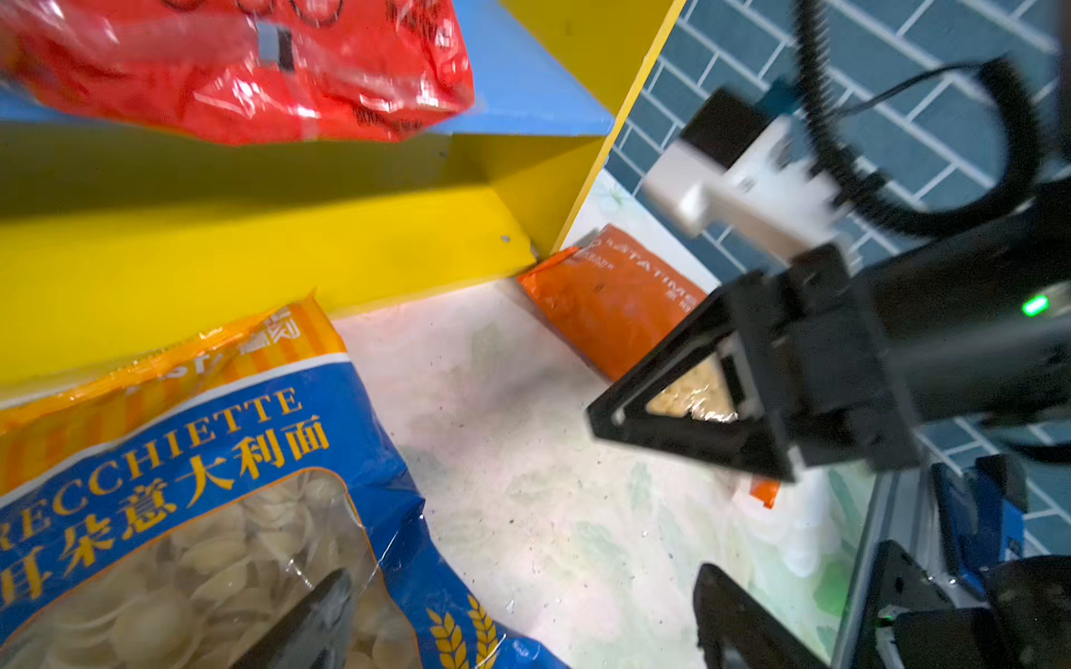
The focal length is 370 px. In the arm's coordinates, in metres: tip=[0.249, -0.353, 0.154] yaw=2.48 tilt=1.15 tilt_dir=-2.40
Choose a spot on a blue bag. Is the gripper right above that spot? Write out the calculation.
Blue bag: at (202, 463)
Going straight down, the gripper lands at: (441, 620)
Error right in the picture ≈ -0.103 m
Error up in the picture ≈ 0.046 m
Picture right, in the arm's axes = (cos(yaw), sin(yaw)) = (cos(2.48), sin(2.48)) = (-0.789, 0.614)
Picture up, in the arm's axes = (-sin(yaw), cos(yaw)) = (-0.614, -0.789)
Move = error right × picture right + error up × picture up = -0.103 × (-0.789, 0.614) + 0.046 × (-0.614, -0.789) = (0.053, -0.100) m
Target = tip + move = (0.249, -0.353) + (0.053, -0.100) = (0.302, -0.453) m
Length of the move = √(0.053² + (-0.100)²) = 0.113 m
Lined up (within 0.02 m)? 0.113 ≥ 0.02, so no
